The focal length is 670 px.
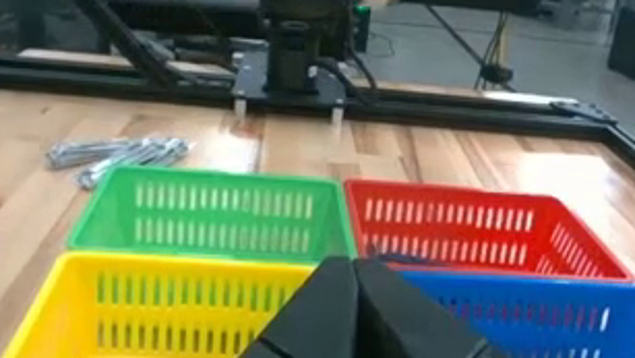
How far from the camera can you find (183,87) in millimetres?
749

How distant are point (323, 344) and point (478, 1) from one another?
1.09m

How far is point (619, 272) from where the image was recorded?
0.38 m

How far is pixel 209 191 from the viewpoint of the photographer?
0.44 metres

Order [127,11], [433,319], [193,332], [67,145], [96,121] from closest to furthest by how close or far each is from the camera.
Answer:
[433,319] < [193,332] < [67,145] < [96,121] < [127,11]

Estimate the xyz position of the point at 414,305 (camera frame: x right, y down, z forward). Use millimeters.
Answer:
(12, 16, 85)

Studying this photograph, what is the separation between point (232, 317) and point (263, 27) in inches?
17.63

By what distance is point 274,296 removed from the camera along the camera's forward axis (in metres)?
0.34

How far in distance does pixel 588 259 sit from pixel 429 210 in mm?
105

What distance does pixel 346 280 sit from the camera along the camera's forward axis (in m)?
0.10

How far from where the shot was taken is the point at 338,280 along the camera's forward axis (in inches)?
3.71

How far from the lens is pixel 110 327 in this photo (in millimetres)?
340

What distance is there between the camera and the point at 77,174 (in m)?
0.55

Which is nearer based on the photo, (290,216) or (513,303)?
(513,303)

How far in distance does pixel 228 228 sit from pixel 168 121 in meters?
0.28

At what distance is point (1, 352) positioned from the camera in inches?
13.55

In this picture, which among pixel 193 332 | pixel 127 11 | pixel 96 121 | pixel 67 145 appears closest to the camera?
pixel 193 332

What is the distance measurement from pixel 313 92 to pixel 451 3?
1.411 ft

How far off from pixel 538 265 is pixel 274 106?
1.230ft

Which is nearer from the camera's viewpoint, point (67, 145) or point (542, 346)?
point (542, 346)

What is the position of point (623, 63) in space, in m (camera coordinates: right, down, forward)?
(1.967, -0.746, 4.338)

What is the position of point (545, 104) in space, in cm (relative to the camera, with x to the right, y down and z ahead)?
(28.0, -9.2, 83.2)

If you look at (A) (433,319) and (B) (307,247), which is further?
(B) (307,247)
